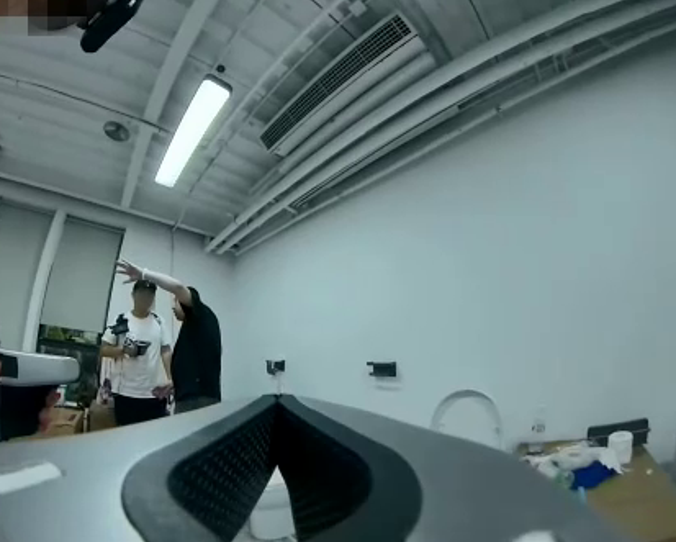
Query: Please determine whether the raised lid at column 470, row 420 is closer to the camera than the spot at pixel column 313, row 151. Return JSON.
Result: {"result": true}
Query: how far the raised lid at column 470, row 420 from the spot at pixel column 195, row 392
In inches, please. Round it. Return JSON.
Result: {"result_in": 56}
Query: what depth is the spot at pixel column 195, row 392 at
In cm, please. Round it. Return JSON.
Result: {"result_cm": 118}
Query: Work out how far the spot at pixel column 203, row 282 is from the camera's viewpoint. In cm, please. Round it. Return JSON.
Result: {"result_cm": 269}
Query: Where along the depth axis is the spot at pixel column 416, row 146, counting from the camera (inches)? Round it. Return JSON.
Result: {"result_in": 67}
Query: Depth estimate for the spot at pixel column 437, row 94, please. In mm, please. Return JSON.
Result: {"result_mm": 1304}
